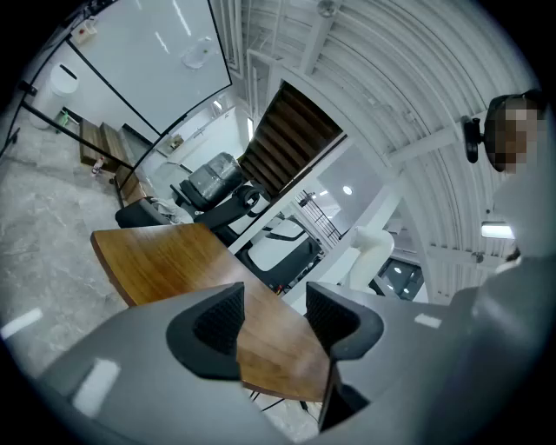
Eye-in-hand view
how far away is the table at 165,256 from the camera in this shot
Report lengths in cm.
27.1
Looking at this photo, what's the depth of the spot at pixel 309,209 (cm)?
688.9
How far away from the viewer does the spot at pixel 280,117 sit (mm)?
1999
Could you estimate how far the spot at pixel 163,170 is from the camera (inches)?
88.8
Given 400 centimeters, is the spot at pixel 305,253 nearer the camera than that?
yep
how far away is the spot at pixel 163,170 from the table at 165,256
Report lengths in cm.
321.2
